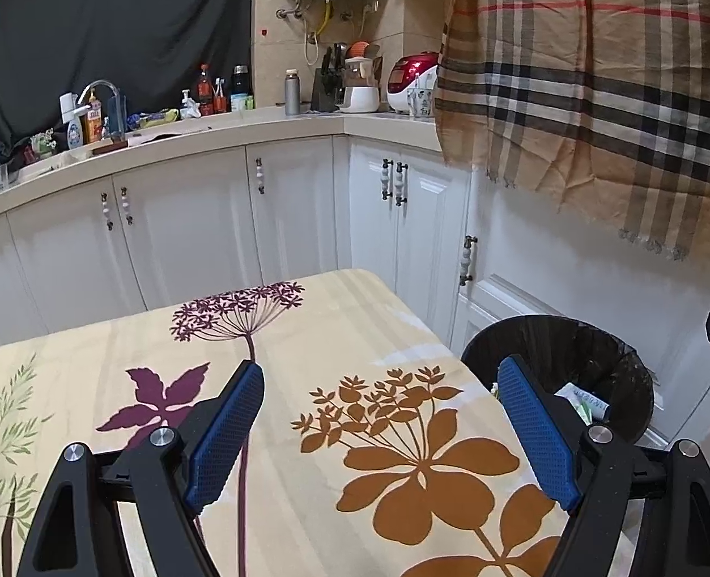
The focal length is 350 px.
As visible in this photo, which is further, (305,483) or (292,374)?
(292,374)

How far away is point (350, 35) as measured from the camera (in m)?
1.356

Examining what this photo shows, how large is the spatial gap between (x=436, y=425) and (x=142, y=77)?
170.5cm

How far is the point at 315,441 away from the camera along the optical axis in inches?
9.56

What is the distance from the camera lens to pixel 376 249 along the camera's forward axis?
1.132 meters

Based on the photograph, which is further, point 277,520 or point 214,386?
point 214,386

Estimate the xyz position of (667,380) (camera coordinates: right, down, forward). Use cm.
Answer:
(47.8, 15.1, 35.9)

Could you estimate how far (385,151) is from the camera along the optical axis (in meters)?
0.928

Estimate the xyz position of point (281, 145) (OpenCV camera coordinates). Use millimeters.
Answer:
(-239, -451, 1024)

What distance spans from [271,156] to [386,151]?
1.225 feet

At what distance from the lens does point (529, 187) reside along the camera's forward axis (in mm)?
475

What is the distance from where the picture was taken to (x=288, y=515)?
0.625ft

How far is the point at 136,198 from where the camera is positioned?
88.3 centimetres

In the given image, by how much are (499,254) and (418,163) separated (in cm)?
32.0

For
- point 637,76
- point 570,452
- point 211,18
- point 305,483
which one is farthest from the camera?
point 211,18

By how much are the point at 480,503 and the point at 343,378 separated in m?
0.159

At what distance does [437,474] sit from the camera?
213mm

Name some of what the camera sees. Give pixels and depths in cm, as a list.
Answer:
- flowered tablecloth [318,345]: 34.1 cm
